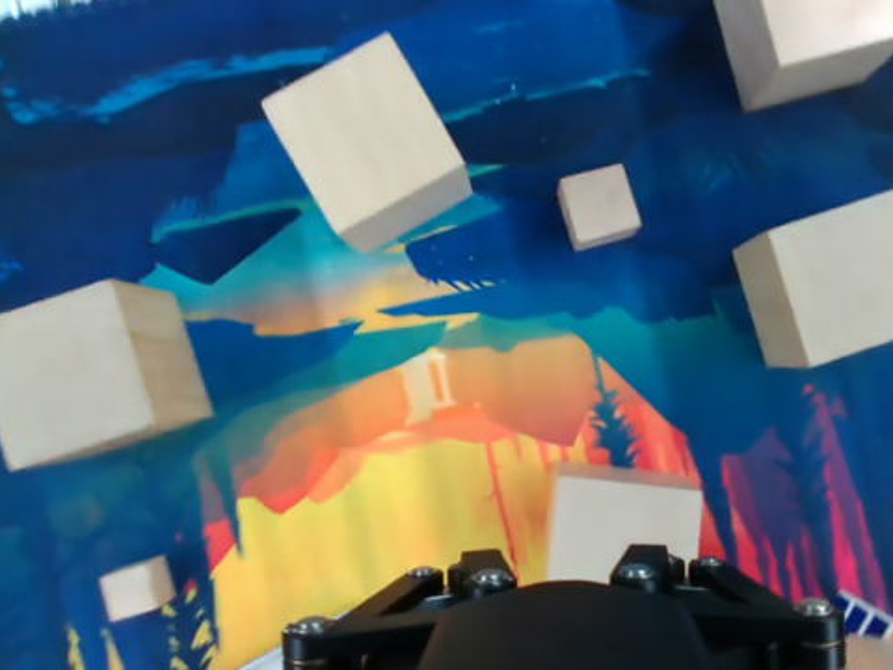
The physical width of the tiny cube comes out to 1.2 in.
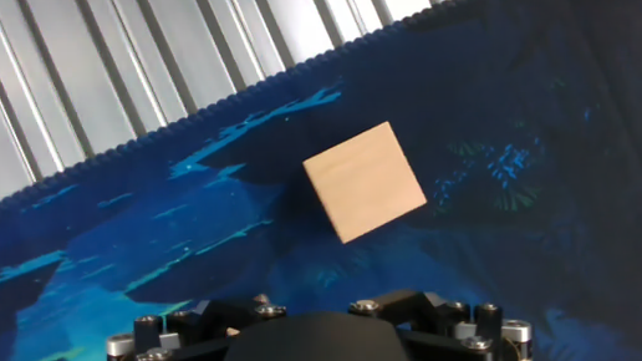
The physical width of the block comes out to 2.4 in.
